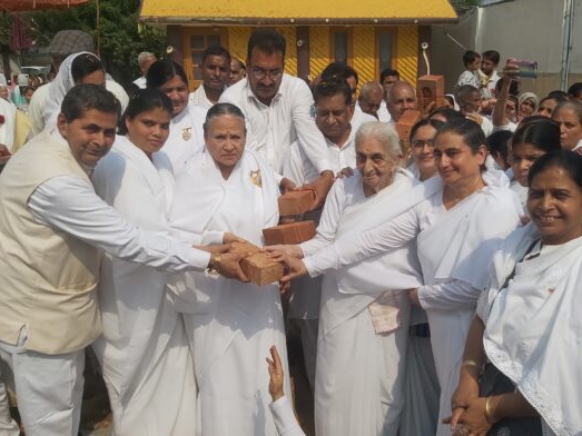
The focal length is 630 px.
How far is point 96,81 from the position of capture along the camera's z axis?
15.2 ft

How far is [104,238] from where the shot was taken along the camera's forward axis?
10.8 ft

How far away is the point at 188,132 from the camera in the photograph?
490 centimetres

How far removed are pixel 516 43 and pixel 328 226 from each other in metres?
13.6

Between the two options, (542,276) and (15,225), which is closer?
(542,276)

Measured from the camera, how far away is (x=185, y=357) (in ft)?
13.2

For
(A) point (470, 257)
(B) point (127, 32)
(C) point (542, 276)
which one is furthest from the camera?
(B) point (127, 32)

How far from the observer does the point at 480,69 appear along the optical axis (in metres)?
11.1

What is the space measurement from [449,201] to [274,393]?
1.45 m

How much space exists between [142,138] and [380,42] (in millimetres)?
14286

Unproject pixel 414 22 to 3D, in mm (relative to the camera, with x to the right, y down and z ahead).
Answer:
(3199, -5056, 16077)

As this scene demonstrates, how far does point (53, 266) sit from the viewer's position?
11.0 feet

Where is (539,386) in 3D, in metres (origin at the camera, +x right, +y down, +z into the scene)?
(0.95, 0.65, 2.36)

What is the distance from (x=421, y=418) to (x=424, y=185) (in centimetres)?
148

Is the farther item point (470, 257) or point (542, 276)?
point (470, 257)

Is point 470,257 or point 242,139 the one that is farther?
point 242,139

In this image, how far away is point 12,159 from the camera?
11.2 feet

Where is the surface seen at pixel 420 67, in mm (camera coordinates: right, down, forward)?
(3571, -4171, 17169)

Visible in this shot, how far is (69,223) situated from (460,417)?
2.12 metres

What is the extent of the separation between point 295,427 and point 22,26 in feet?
67.9

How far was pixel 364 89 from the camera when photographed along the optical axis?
22.3 feet

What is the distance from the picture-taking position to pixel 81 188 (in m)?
3.24

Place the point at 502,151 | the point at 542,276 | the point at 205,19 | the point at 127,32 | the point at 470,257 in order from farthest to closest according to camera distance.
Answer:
the point at 127,32
the point at 205,19
the point at 502,151
the point at 470,257
the point at 542,276
